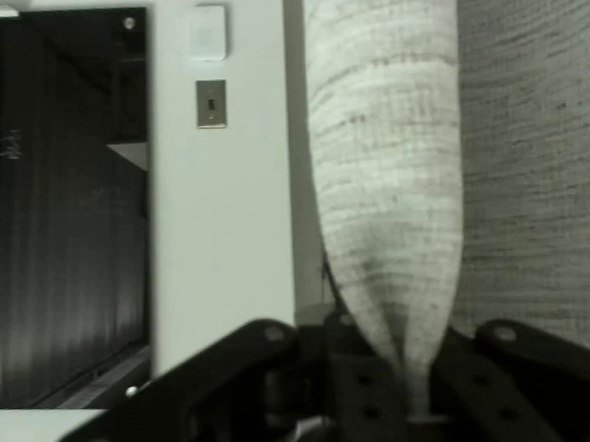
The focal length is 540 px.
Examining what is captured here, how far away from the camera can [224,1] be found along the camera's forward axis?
1.338m

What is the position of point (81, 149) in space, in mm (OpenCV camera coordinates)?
(-538, -180, 1324)

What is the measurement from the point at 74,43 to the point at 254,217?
25.01 inches

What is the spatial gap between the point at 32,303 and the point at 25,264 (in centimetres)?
10.1

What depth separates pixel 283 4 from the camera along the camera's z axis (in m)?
1.348

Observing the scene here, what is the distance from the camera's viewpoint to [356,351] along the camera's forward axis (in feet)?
0.371

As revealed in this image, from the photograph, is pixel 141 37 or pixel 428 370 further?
pixel 141 37

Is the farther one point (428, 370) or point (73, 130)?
point (73, 130)

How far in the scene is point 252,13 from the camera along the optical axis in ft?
4.398

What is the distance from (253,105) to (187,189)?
26.3 cm

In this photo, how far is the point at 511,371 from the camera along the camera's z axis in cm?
11.6

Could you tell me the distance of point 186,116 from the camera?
4.358ft

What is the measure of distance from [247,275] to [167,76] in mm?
534

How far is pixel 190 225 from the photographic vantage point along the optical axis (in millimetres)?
1311

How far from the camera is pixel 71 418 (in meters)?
1.249

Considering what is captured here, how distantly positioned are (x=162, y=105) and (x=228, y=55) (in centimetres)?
20.6

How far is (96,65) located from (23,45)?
0.649 ft

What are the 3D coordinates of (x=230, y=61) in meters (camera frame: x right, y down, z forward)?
(-0.161, -0.396, 1.334)

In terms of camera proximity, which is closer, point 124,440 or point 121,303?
point 124,440

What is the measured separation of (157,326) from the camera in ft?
4.241

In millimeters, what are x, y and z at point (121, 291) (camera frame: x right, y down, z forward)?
(-429, 174, 1302)
